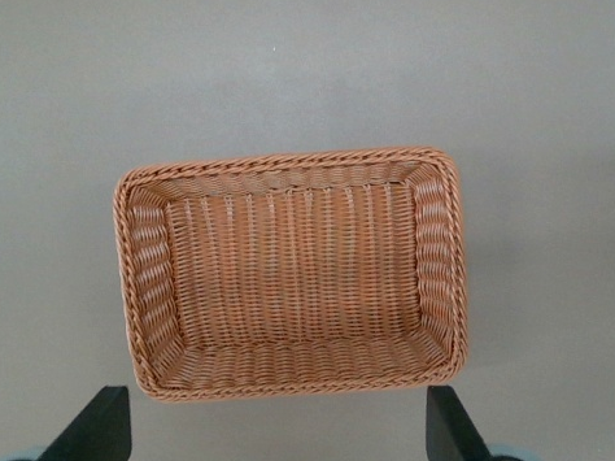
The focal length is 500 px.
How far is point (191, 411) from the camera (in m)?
0.581
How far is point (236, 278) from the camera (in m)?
0.559
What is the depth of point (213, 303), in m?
0.561
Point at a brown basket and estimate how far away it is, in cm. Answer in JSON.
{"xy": [286, 273], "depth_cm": 55.8}
